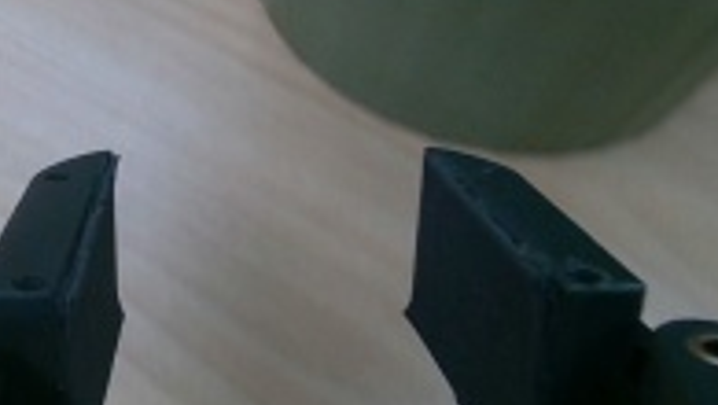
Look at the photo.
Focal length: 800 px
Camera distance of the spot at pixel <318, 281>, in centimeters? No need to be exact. 23 cm
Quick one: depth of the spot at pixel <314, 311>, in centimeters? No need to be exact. 22 cm
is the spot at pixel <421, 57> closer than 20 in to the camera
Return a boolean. True
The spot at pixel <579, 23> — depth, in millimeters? 197 mm
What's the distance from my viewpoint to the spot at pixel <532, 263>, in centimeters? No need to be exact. 8 cm
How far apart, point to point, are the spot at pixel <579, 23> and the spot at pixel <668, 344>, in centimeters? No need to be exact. 13 cm
